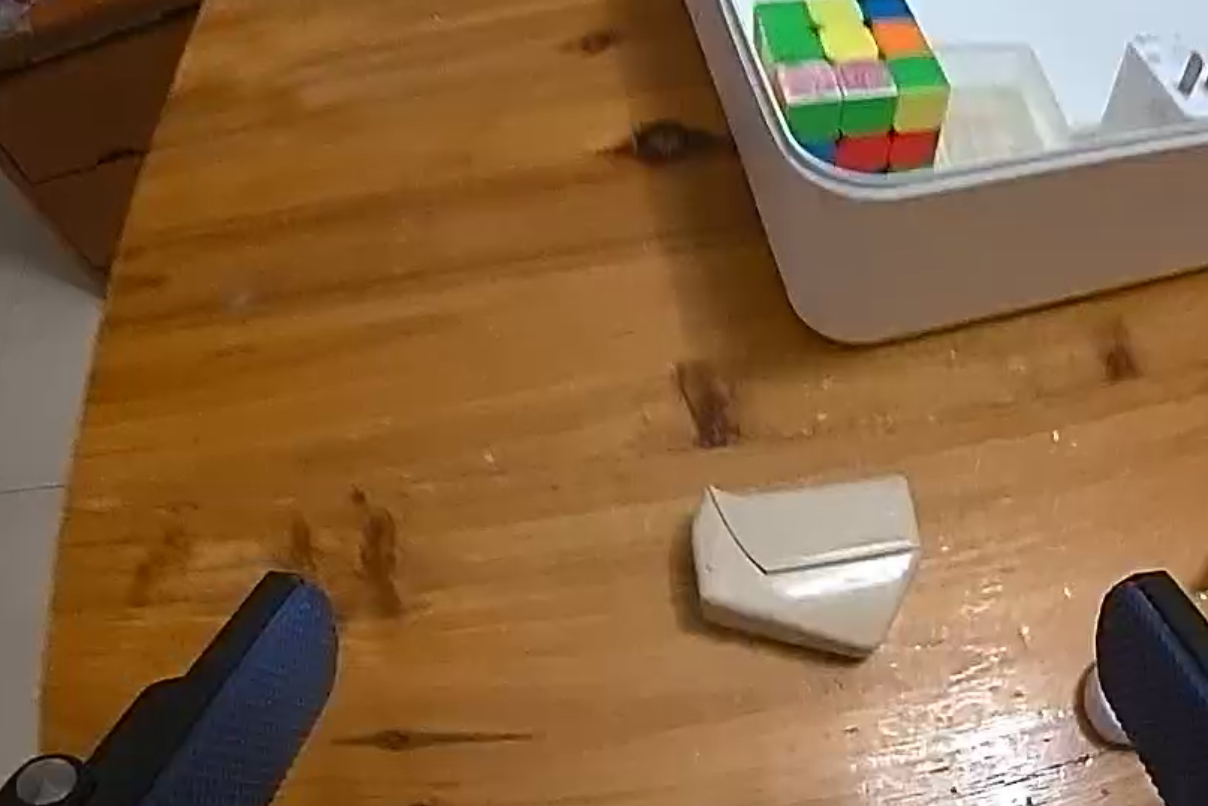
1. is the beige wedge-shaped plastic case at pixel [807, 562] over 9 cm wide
no
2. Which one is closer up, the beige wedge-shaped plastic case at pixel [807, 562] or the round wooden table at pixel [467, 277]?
Should be the beige wedge-shaped plastic case.
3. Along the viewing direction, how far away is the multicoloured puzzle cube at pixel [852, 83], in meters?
Estimated at 0.274 m.
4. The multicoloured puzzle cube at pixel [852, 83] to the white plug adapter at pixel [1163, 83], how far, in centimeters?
10.9 cm
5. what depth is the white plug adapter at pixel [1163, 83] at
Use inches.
Depth: 10.8 in.
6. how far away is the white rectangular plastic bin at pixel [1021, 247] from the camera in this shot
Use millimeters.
It's 251 mm away.
